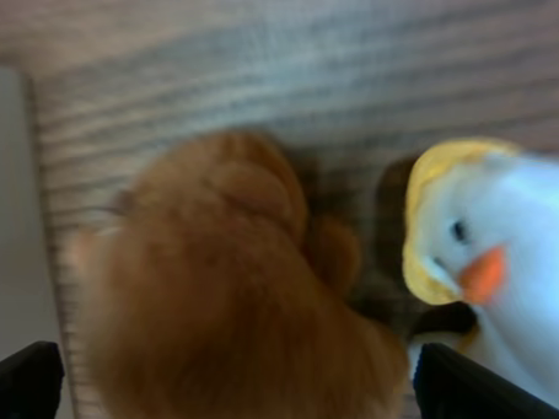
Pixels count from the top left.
The tool-frame vertical offset from the gripper line to the duck at pixel x=515, y=247 comes out to 2.5 centimetres up.
In this image, the duck at pixel x=515, y=247 sits on the gripper's right.
Looking down the gripper's axis, the fingertips are behind the duck at pixel x=515, y=247 by 1.3 centimetres.
